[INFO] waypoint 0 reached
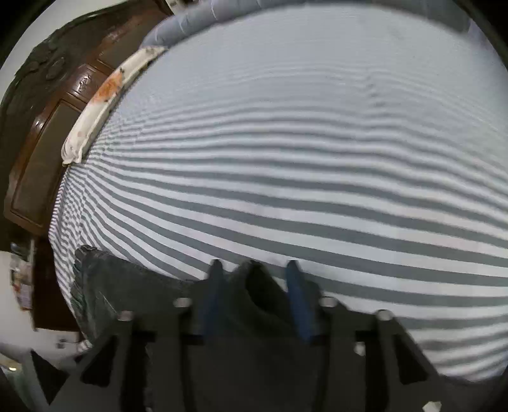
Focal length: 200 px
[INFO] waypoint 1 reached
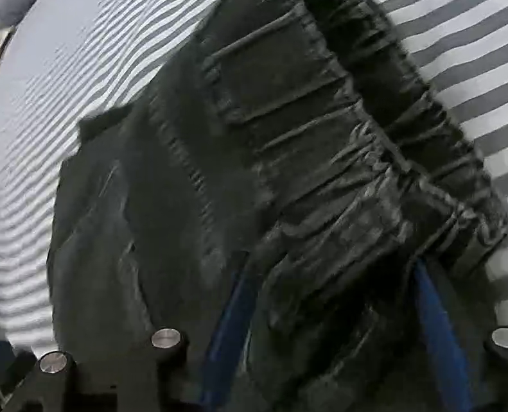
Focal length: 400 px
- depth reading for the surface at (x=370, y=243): 9.9 cm
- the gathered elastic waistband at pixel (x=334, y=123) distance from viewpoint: 11.3 cm
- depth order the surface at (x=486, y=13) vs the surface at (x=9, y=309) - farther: the surface at (x=9, y=309)
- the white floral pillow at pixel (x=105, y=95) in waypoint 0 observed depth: 46.1 cm
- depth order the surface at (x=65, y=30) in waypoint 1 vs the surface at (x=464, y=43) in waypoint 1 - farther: the surface at (x=65, y=30) in waypoint 1
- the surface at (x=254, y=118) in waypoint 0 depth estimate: 20.0 cm
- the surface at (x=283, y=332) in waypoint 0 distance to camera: 10.2 cm
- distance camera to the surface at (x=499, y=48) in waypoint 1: 12.4 cm
